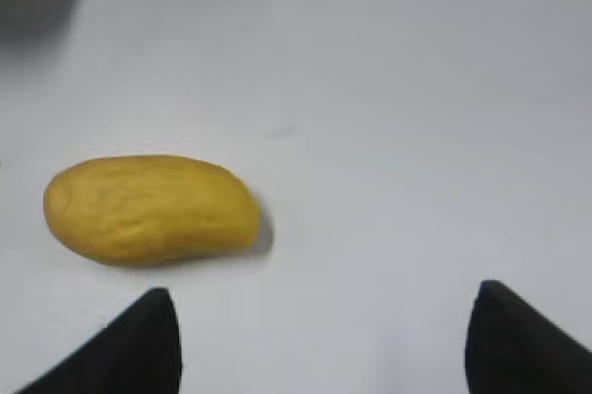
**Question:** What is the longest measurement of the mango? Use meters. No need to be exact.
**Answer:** 0.12 metres

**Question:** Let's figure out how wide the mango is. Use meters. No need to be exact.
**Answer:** 0.07 metres

